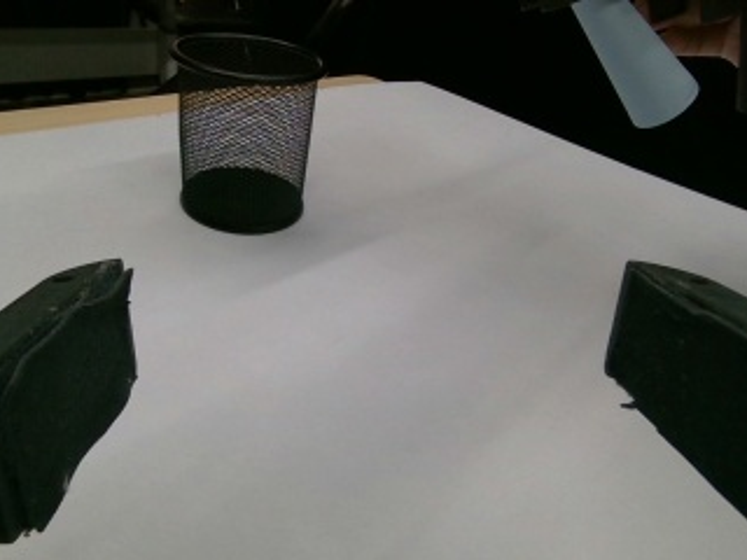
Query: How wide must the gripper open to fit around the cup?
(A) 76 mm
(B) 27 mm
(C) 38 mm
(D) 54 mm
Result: (A)
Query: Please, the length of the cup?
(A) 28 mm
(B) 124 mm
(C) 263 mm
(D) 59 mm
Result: (B)
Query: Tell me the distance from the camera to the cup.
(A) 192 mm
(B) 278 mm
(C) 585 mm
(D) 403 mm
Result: (B)
